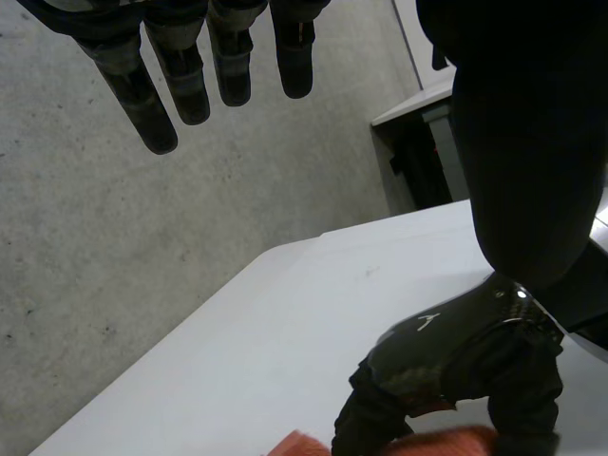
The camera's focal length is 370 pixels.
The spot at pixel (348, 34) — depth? About 1.719 m.
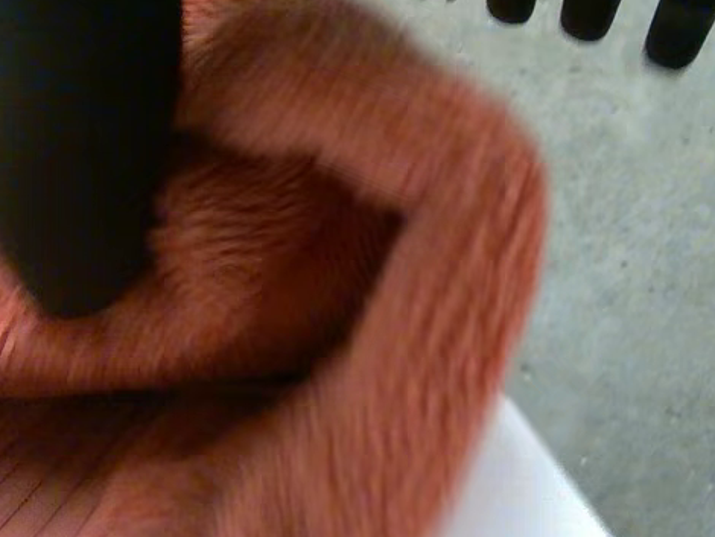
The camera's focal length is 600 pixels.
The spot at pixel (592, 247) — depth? About 0.523 m.
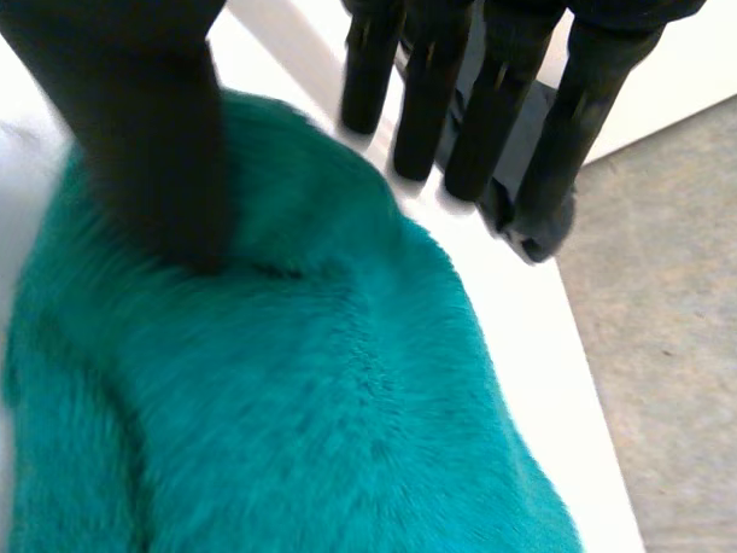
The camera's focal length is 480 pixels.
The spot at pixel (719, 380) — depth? About 0.578 m.
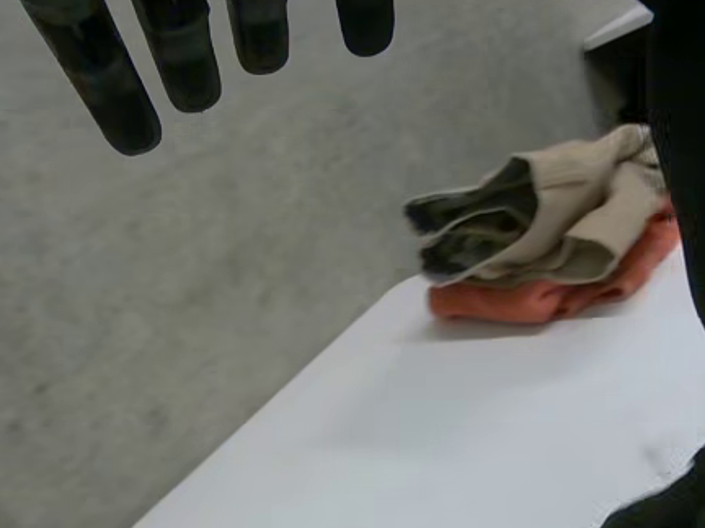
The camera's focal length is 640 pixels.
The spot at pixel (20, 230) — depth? About 0.637 m.
